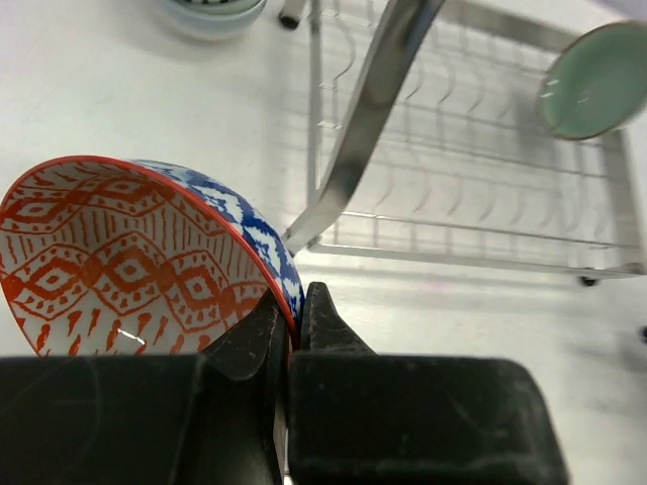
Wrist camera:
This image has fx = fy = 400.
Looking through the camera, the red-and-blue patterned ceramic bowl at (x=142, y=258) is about 16.1 centimetres away.
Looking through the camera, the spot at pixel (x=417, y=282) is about 40.9 centimetres away.
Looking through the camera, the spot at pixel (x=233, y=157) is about 38.0 centimetres away.
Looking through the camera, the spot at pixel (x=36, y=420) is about 3.1 centimetres away.
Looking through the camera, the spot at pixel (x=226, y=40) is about 40.6 centimetres away.
